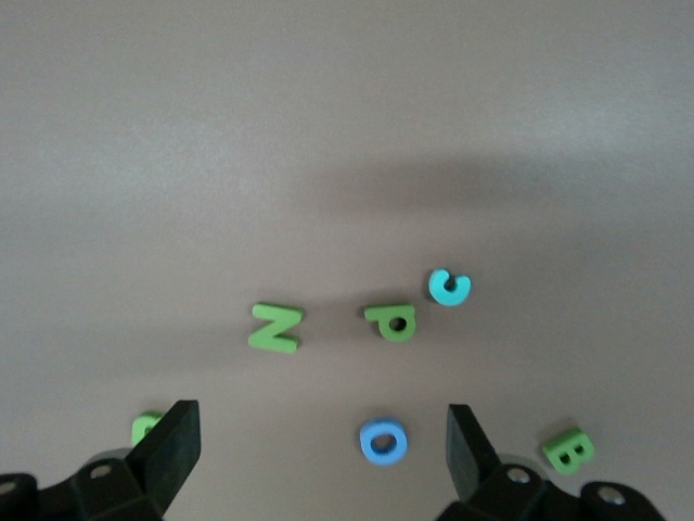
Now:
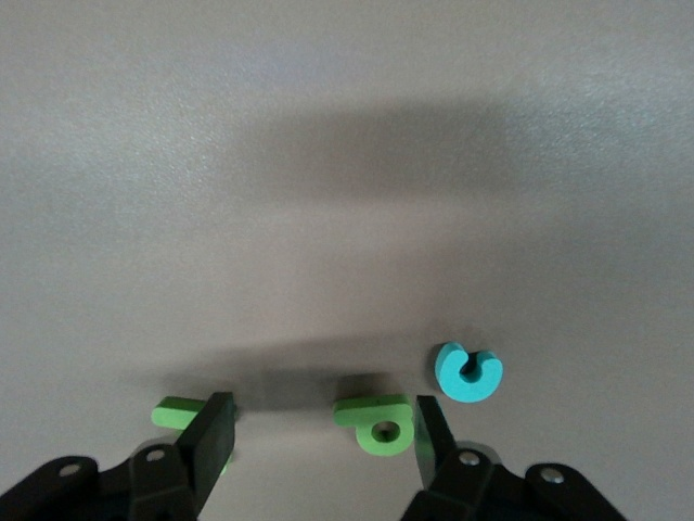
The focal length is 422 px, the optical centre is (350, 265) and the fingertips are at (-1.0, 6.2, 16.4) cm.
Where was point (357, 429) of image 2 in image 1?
[379, 322]
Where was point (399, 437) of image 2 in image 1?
[406, 329]
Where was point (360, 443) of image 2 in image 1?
[381, 332]
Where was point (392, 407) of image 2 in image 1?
[400, 307]
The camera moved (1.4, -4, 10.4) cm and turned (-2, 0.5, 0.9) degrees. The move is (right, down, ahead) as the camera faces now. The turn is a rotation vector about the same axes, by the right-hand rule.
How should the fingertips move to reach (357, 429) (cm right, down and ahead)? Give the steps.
Same point in image 1: (379, 322)
Lens distortion: small
Corrected for the turn = (379, 322) rotated by (2, -0.5, -0.9) degrees = (376, 307)
Disparity in y = 307 − 429 = -122 px
Pixels from centre = 307 − 265 = 42 px
Depth = (focal length × move down − pixels from centre × move ahead) / disparity = (422 × (-4) − 42 × 10.4) / (-122) = (-1688 − 436.8) / (-122) = -2124.8 / (-122) = 17.4 cm
Right of the camera = (x − centre x) × depth / focal length = (357 − 350) × 17.4 / 422 = 0.3 cm
Down from the camera = (y − centre y) × depth / focal length = (429 − 265) × 17.4 / 422 = 6.8 cm
From the fingertips = (right, down, depth) − fingertips = (0.3, 6.8, 17.4) − (-1.0, 6.2, 16.4) = (1.3, 0.6, 1.0) cm
Between the fingers? maybe
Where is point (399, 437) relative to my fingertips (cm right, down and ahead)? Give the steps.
Same point in image 1: (406, 329)
Lens distortion: small
Corrected for the turn = (406, 329) rotated by (2, -0.5, -0.9) degrees = (403, 313)
Disparity in y = 313 − 437 = -124 px
Pixels from centre = 313 − 265 = 48 px
Depth = (focal length × move down − pixels from centre × move ahead) / disparity = (422 × (-4) − 48 × 10.4) / (-124) = (-1688 − 499.2) / (-124) = -2187.2 / (-124) = 17.6 cm
Right of the camera = (x − centre x) × depth / focal length = (399 − 350) × 17.6 / 422 = 2.0 cm
Down from the camera = (y − centre y) × depth / focal length = (437 − 265) × 17.6 / 422 = 7.2 cm
From the fingertips = (right, down, depth) − fingertips = (2.0, 7.2, 17.6) − (-1.0, 6.2, 16.4) = (3.0, 1.0, 1.2) cm
Between the fingers? maybe
